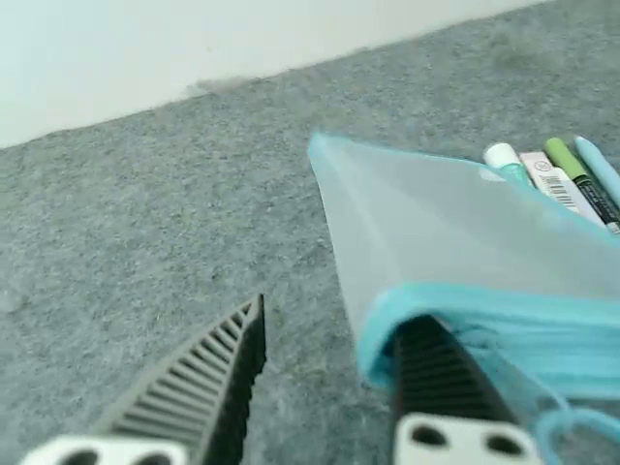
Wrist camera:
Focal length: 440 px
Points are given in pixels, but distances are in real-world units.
**Question:** How long would a straight line from the point at (109, 441) to the point at (544, 132) be? Use a full sentence.
**Answer:** Between the point at (109, 441) and the point at (544, 132), the distance is 36.6 centimetres.

**Question:** How long would a straight line from the point at (114, 290) to the point at (420, 419) be? Use a full sentence.
**Answer:** Between the point at (114, 290) and the point at (420, 419), the distance is 26.1 centimetres.

**Question:** How long would a straight line from the point at (99, 433) to the point at (398, 72) be? Use a full sentence.
**Answer:** Between the point at (99, 433) and the point at (398, 72), the distance is 42.6 centimetres.

**Question:** Estimate the camera's range to the point at (109, 441). Use a full sentence.
**Answer:** Looking through the camera, the point at (109, 441) is about 7.5 centimetres away.

**Question:** depth of the point at (420, 419)
Use a full sentence.
**Answer:** In this image, the depth of the point at (420, 419) is roughly 7.6 centimetres.

**Question:** How far away from the viewer does the point at (544, 132) sit? Use a full sentence.
**Answer:** Judging by eye, the point at (544, 132) is 34.4 centimetres from the camera.

